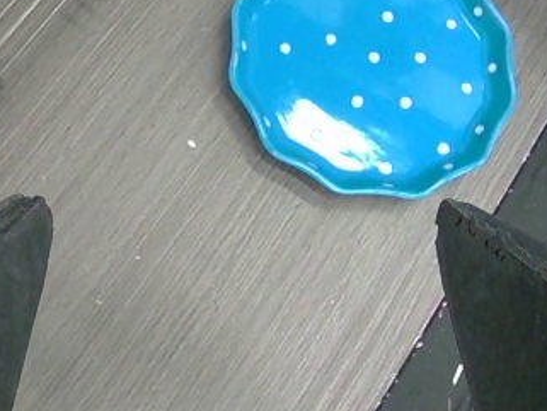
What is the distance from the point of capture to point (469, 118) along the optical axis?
0.45 meters

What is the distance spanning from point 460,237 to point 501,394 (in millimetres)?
31

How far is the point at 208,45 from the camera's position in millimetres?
447

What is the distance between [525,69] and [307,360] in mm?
258

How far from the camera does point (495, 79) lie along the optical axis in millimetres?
457

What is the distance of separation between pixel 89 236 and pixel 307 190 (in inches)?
5.55

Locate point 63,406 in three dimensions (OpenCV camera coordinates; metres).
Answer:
(-0.121, 0.115, 0.398)

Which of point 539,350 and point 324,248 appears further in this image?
point 324,248

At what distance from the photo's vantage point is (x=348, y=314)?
0.43m

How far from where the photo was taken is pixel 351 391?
0.42 m

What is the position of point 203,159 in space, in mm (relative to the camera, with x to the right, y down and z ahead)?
(-45, -30, 433)

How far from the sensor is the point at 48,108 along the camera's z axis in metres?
0.42

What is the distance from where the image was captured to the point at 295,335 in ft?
1.39

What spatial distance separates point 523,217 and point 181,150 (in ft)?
0.77

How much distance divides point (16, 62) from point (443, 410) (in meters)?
0.35

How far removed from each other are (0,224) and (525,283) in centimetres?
9.0

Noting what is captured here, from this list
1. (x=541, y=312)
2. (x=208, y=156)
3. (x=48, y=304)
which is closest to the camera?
(x=541, y=312)

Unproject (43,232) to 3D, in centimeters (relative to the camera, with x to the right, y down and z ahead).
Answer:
(-4.9, 0.6, 14.4)

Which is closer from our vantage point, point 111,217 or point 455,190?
point 111,217

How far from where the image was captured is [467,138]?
450 millimetres

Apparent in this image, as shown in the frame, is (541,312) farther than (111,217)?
No

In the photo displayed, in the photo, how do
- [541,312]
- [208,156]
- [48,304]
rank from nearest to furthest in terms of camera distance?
[541,312], [48,304], [208,156]

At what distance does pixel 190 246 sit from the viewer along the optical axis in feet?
1.39
